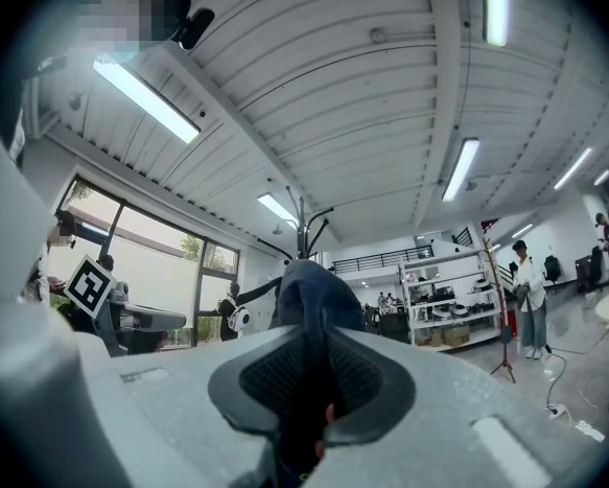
> Taking depth into account, what's the distance between pixel (382, 117) and pixel (408, 269) (metres)?
2.65 meters.
> How far apart, point to point, are pixel (410, 325) and pixel (362, 135) (metres)?
2.90 meters.
> Depth reading at pixel (267, 227) (metres)?
3.36 meters.
> I'd like to know how much farther pixel (410, 325) is than pixel (382, 117) from where the camera is. (in metres)
0.91 meters.
> How far from the camera would you say pixel (457, 324) is (metres)?
1.83 meters.
